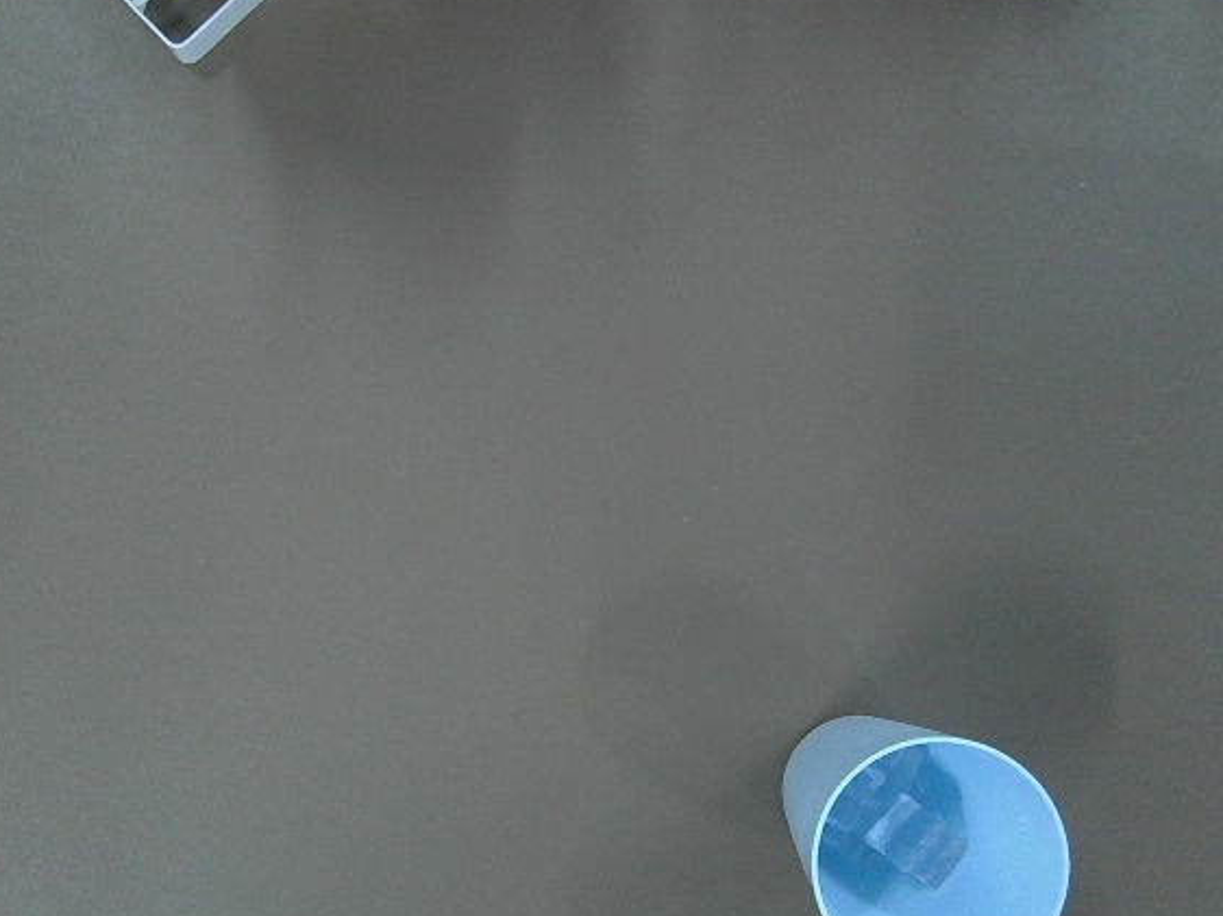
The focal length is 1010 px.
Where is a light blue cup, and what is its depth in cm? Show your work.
Location: (941, 875)
Opposite edges: (811, 885), (1053, 805)
Span in the image = √((1053 − 811)² + (885 − 805)²) = 255 px
Physical span ≈ 8.7 cm
Distance from the camera = focal length × physical span ÷ span in the image = 1010 × 8.7 ÷ 255 = 34.5 cm
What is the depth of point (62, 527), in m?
0.388
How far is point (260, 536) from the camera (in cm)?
38.8
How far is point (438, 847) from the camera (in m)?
0.384
